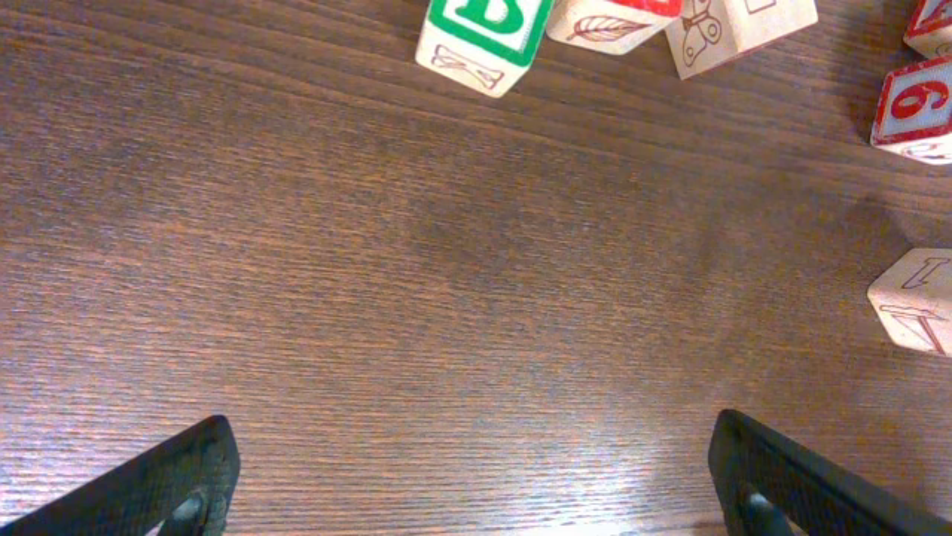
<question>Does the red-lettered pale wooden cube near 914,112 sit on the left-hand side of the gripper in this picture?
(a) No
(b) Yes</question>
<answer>a</answer>
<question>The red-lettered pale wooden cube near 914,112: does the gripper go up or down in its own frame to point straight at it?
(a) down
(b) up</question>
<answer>b</answer>
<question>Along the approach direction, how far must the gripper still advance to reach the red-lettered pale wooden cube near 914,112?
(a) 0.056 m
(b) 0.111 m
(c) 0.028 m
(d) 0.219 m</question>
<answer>b</answer>
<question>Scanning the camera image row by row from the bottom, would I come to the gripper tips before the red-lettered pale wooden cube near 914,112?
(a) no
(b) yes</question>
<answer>b</answer>
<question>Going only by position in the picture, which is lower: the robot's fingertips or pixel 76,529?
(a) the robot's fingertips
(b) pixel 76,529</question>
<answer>b</answer>
